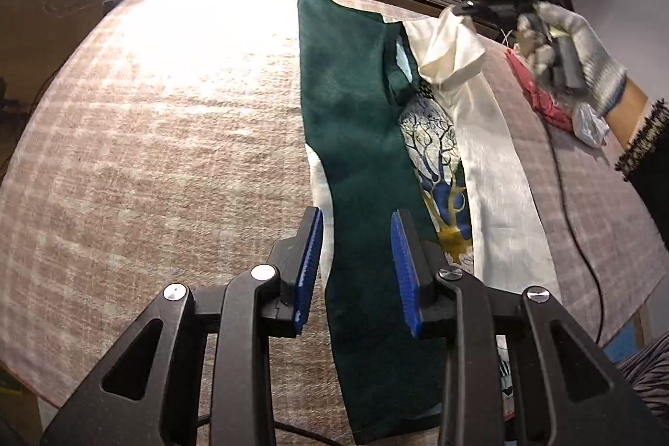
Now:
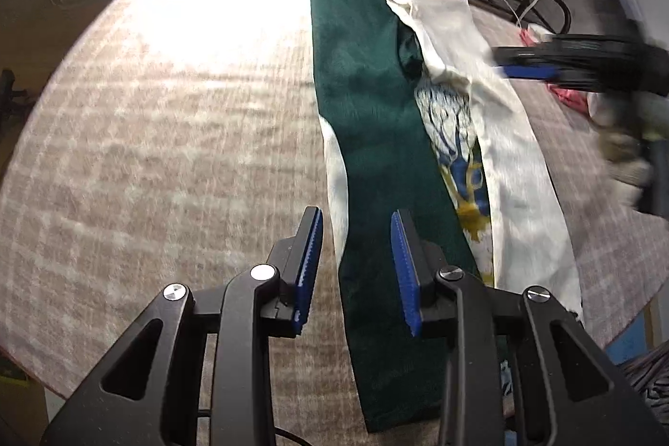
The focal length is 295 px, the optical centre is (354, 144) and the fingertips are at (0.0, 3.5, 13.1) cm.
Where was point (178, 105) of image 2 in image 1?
[169, 129]
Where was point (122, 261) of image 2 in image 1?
[118, 281]
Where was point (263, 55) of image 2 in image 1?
[251, 80]
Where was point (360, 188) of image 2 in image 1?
[344, 214]
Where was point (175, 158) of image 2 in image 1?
[167, 183]
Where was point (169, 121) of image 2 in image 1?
[160, 145]
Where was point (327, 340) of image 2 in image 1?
[314, 357]
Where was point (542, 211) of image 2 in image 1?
[524, 230]
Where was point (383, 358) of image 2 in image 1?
[369, 373]
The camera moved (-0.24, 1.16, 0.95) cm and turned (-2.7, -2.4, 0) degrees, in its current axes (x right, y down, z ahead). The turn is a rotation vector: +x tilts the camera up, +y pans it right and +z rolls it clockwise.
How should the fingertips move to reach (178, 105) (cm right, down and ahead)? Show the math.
Match in image 1: (169, 129)
Lens distortion: too large to triangulate
Estimated depth ≈ 25.1 cm
Right of the camera ≈ -17.3 cm
Down from the camera ≈ -3.8 cm
Offset = (right, down, depth) - fingertips = (-17.3, -3.8, 25.1) - (0.0, 3.5, 13.1) = (-17.3, -7.3, 12.0) cm
Is that point where the fingertips would close? no
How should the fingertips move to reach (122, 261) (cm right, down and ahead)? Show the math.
Match in image 1: (118, 281)
Lens distortion: too large to triangulate
Estimated depth ≈ 16.1 cm
Right of the camera ≈ -17.8 cm
Down from the camera ≈ 9.0 cm
Offset = (right, down, depth) - fingertips = (-17.8, 9.0, 16.1) - (0.0, 3.5, 13.1) = (-17.8, 5.5, 3.0) cm
Is that point where the fingertips would close? no
